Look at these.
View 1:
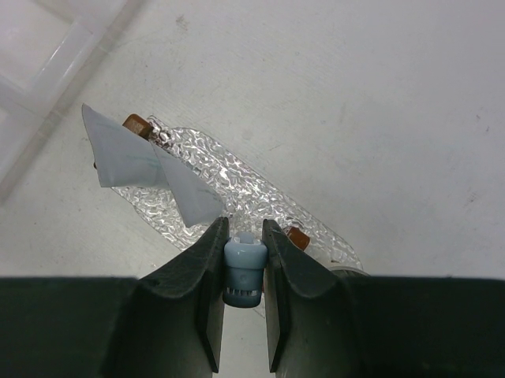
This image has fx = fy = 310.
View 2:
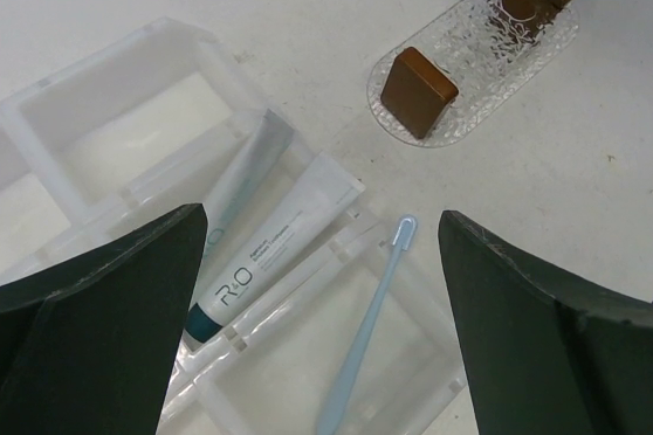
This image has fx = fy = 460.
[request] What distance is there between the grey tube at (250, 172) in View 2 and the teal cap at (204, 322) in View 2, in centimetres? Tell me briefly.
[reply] roughly 12 centimeters
